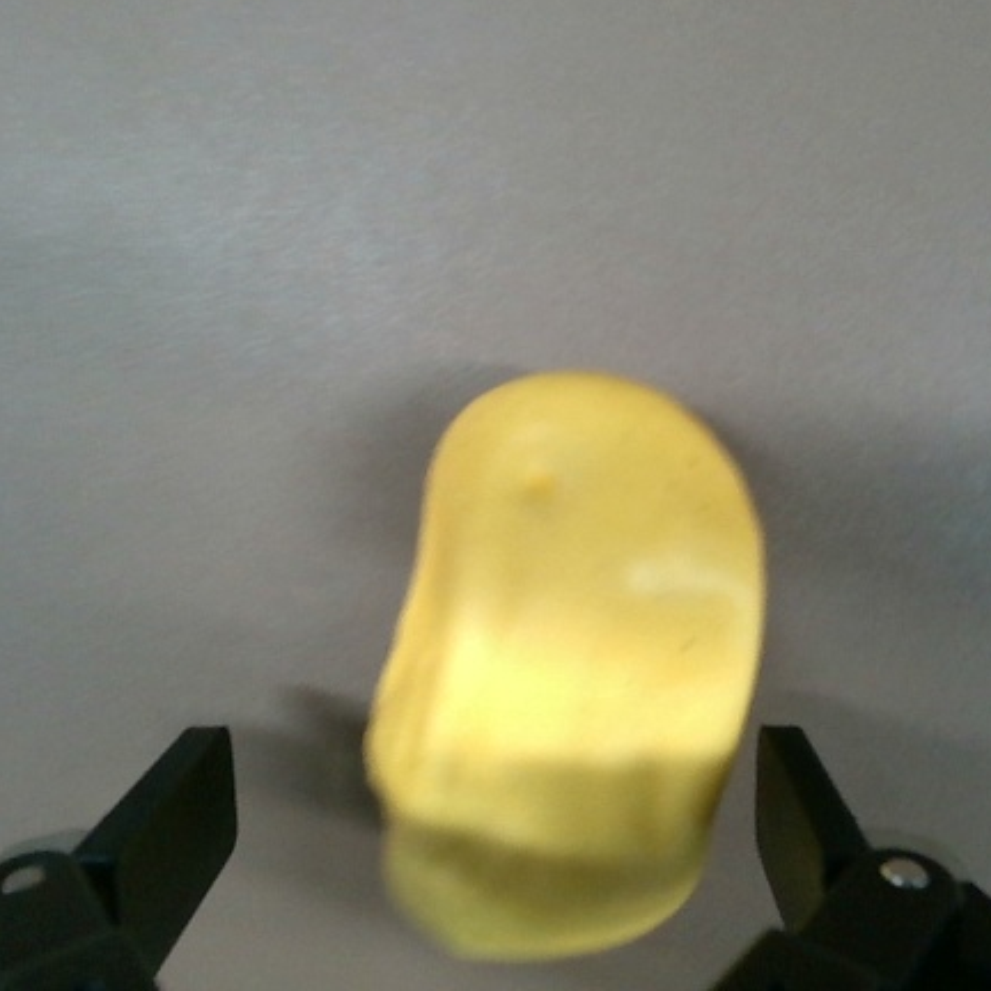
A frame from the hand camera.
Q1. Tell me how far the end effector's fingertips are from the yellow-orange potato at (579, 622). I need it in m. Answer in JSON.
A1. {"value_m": 0.054}

